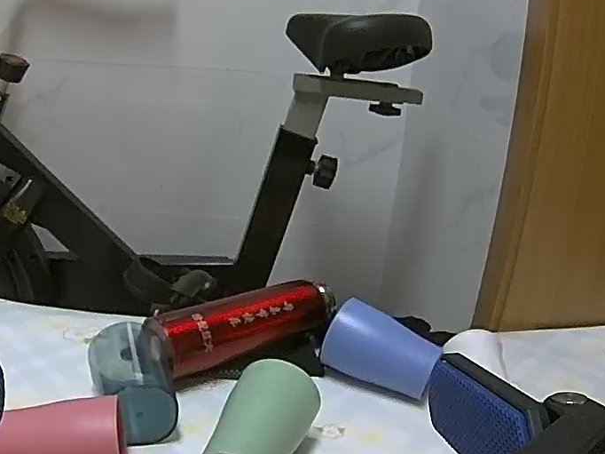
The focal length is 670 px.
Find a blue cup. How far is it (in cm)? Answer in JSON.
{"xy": [381, 346], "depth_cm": 58.1}
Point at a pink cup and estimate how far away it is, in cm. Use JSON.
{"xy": [58, 446], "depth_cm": 43.2}
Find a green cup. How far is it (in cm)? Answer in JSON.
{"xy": [259, 434], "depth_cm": 45.4}
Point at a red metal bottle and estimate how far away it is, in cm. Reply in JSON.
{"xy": [240, 325], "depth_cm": 60.4}
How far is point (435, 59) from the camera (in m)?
1.137
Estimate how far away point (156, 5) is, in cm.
126.0
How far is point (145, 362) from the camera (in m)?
0.520
